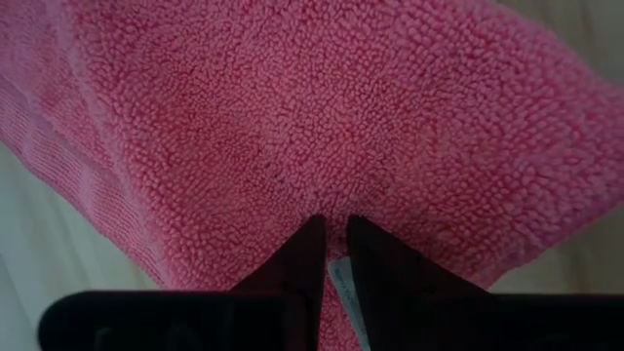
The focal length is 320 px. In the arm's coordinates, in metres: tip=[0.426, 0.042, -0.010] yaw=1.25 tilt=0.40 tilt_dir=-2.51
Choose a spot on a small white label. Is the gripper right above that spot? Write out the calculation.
Small white label: pixel (338, 267)
Going straight down, the gripper lands at: (343, 233)
Gap right in the image: about 0.000 m
Gap up in the image: about -0.009 m
Image right, in the arm's axes = (cos(yaw), sin(yaw)) = (cos(1.25), sin(1.25)) = (0.315, 0.949)
Image up, in the arm's axes = (-sin(yaw), cos(yaw)) = (-0.949, 0.315)
Move = gap right * image right + gap up * image up = 0.000 * (0.315, 0.949) + (-0.009) * (-0.949, 0.315) = (0.009, -0.003) m
New position = tip + move = (0.426, 0.042) + (0.009, -0.003) = (0.435, 0.039) m
Distance to move = sqrt(0.009^2 + (-0.003)^2) = 0.009 m
Lined up (within 0.02 m)? 0.009 < 0.02, so yes
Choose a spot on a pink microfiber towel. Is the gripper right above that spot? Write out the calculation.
Pink microfiber towel: pixel (215, 118)
Going straight down, the gripper lands at: (343, 233)
Gap right in the image: about -0.044 m
Gap up in the image: about 0.040 m
Image right, in the arm's axes = (cos(yaw), sin(yaw)) = (cos(1.25), sin(1.25)) = (0.315, 0.949)
Image up, in the arm's axes = (-sin(yaw), cos(yaw)) = (-0.949, 0.315)
Move = gap right * image right + gap up * image up = -0.044 * (0.315, 0.949) + 0.040 * (-0.949, 0.315) = (-0.052, -0.029) m
New position = tip + move = (0.426, 0.042) + (-0.052, -0.029) = (0.374, 0.013) m
Distance to move = sqrt((-0.052)^2 + (-0.029)^2) = 0.060 m
Lined up (within 0.02 m)? 0.060 >= 0.02, so no
